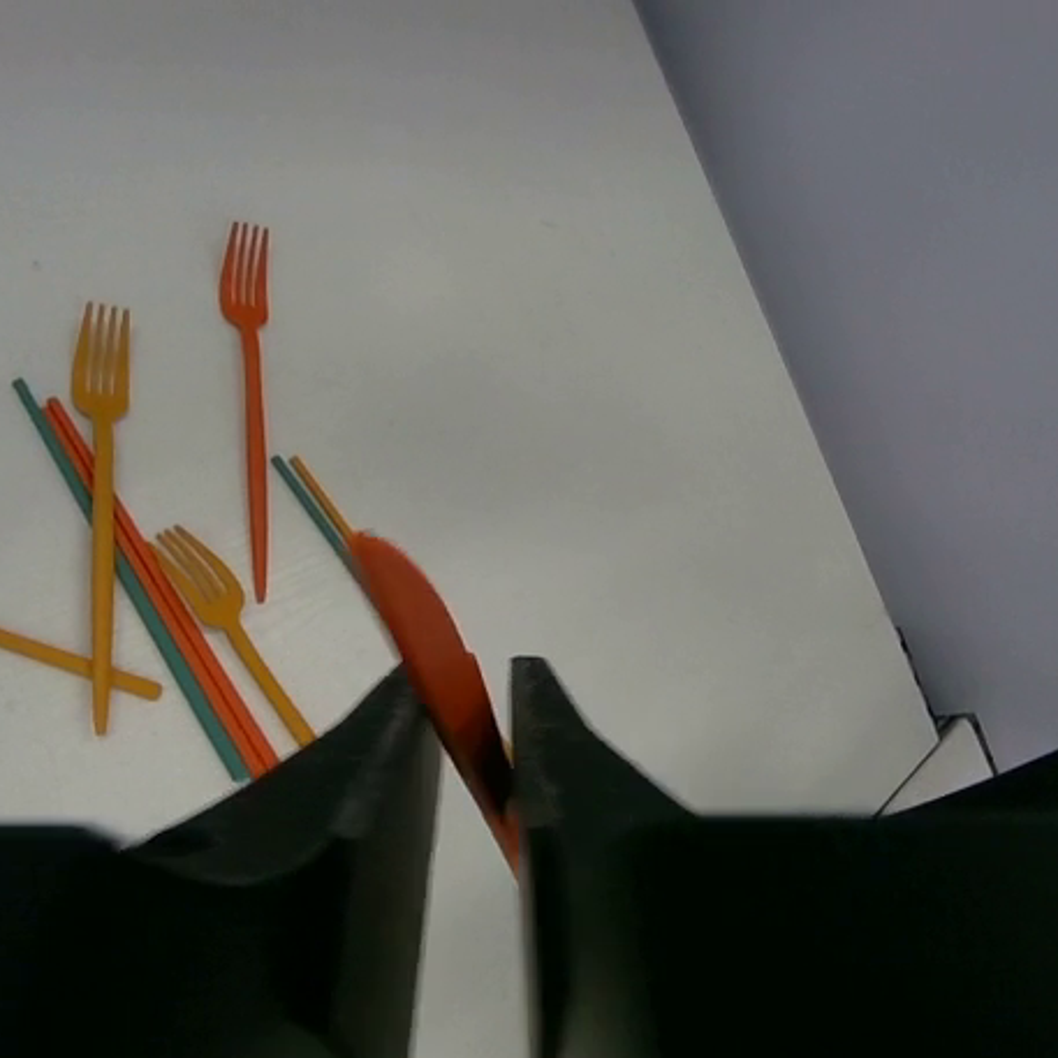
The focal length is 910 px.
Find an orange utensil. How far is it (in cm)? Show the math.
Location: (98, 369)
Edge pixels: (100, 306), (100, 732)
Apparent size = 732 - 306 = 426 px
Actual size ≈ 18.1 cm
Depth = focal length · actual size / apparent size = 910 · 18.1 / 426 = 38.7 cm
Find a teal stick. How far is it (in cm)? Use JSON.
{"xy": [172, 654], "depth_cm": 37.5}
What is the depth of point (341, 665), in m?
0.422
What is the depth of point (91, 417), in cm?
37.4
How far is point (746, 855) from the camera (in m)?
0.033
